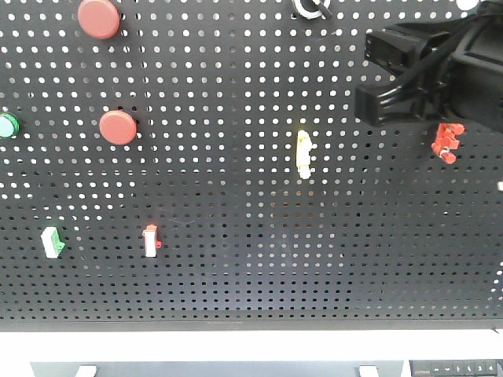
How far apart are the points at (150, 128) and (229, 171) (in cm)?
10.5
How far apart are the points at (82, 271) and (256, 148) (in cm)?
30.0
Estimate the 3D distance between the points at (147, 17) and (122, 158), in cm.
15.9
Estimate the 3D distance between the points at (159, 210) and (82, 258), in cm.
13.5
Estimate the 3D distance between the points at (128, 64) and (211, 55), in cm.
8.9
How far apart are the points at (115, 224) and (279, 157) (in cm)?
22.7
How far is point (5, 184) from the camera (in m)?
0.472
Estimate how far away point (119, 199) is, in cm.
48.2
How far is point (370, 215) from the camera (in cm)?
50.0
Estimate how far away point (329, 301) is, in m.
0.563
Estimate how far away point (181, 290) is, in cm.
55.0
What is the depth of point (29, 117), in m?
0.435
